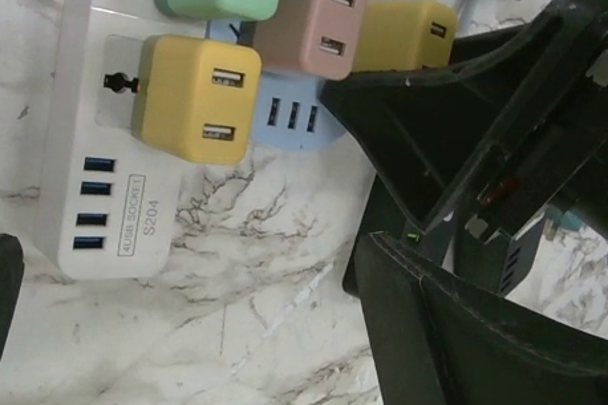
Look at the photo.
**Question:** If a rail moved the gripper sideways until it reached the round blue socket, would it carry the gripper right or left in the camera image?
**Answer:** right

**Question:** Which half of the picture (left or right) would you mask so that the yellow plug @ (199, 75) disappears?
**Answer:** left

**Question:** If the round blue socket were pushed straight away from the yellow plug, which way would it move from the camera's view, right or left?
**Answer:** right

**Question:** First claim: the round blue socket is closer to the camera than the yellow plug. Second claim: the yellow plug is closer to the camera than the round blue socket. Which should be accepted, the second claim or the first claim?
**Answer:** the second claim

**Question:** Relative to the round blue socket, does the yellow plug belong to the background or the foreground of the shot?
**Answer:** the foreground

